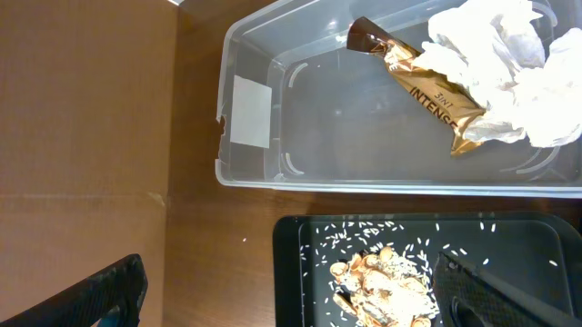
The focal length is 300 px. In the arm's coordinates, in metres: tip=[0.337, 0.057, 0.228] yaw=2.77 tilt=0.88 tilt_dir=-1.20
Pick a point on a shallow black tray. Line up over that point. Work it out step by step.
Shallow black tray: at (534, 239)
Where the gripper would land: (447, 230)
Error right in the picture ≈ 0.061 m
Error up in the picture ≈ -0.003 m
Picture right, in the arm's axes = (cos(yaw), sin(yaw)) = (cos(2.77), sin(2.77)) = (-0.932, 0.363)
Picture up, in the arm's axes = (-sin(yaw), cos(yaw)) = (-0.363, -0.932)
Move = error right × picture right + error up × picture up = 0.061 × (-0.932, 0.363) + (-0.003) × (-0.363, -0.932) = (-0.056, 0.025) m
New position = tip + move = (0.337, 0.057) + (-0.056, 0.025) = (0.281, 0.082) m
Length of the move = √((-0.056)² + 0.025²) = 0.061 m
Lined up before moving (within 0.02 m)? 0.061 ≥ 0.02, so no
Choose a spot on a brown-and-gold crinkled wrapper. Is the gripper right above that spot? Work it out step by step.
Brown-and-gold crinkled wrapper: at (439, 94)
Where the gripper would land: (447, 230)
Error right in the picture ≈ 0.007 m, ignoring height (the point only appears left of the landing spot because of the viewpoint)
Error up in the picture ≈ 0.120 m
Picture right, in the arm's axes = (cos(yaw), sin(yaw)) = (cos(2.77), sin(2.77)) = (-0.932, 0.363)
Picture up, in the arm's axes = (-sin(yaw), cos(yaw)) = (-0.363, -0.932)
Move = error right × picture right + error up × picture up = 0.007 × (-0.932, 0.363) + 0.120 × (-0.363, -0.932) = (-0.050, -0.109) m
New position = tip + move = (0.337, 0.057) + (-0.050, -0.109) = (0.287, -0.052) m
Length of the move = √((-0.050)² + (-0.109)²) = 0.120 m
Lined up (within 0.02 m)? 0.120 ≥ 0.02, so no
